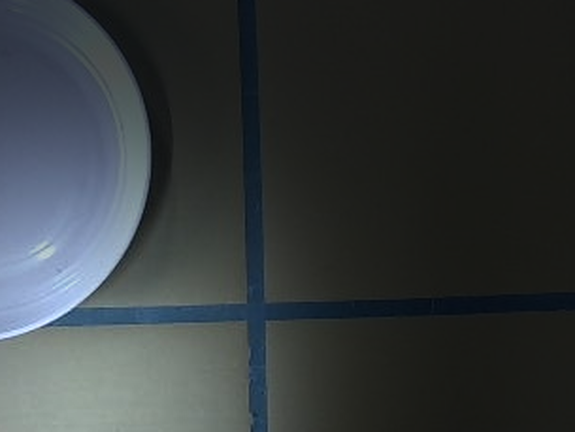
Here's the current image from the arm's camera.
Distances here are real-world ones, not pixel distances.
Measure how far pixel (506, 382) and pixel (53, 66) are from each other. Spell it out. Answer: Thirty centimetres.
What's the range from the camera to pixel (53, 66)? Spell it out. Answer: Forty-eight centimetres.
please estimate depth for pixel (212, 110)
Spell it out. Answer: Forty-nine centimetres.
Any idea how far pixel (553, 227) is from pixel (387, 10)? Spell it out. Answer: Fifteen centimetres.
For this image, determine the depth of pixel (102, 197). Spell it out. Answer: Forty-eight centimetres.
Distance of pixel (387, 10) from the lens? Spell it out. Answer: Forty-eight centimetres.
